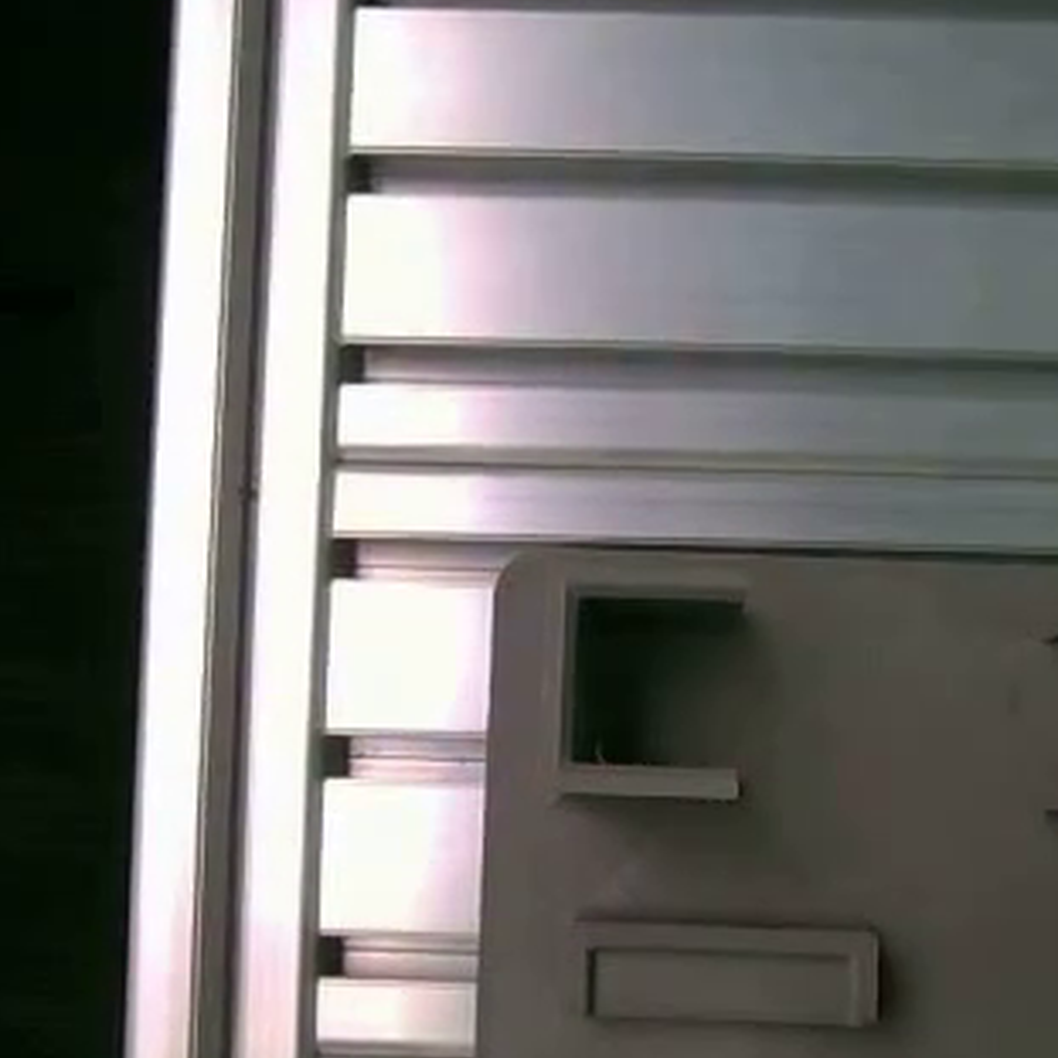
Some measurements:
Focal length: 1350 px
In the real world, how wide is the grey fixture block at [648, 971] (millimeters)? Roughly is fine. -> 18
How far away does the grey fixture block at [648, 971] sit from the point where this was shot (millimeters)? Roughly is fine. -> 251
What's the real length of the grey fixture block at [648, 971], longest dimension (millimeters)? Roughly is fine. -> 54
